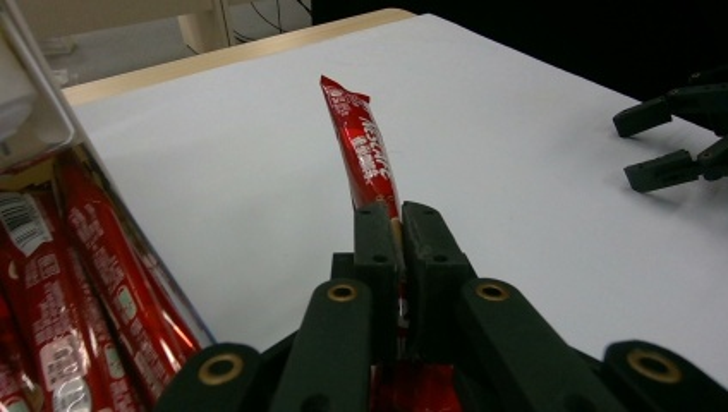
Seen from the camera, point column 263, row 339 lies at a depth of 195 mm.
The distance separating point column 105, row 344 and the red stick packets at pixel column 76, row 284 is roughly 28 mm.
The additional distance from the camera to point column 241, row 112, beyond the red stick packets at pixel column 76, row 284, is 200 mm.
In this image, the depth of point column 258, row 26 is roughly 1894 mm.
Looking through the camera, point column 105, row 344 is about 134 mm away.
Measured point to point, point column 696, row 218 and point column 258, row 26 are 2025 mm apart.
Of point column 696, row 218 and point column 478, row 40, the lower depth value goes to point column 696, row 218.
The estimated depth of point column 467, row 36 from the camera is 498 mm.
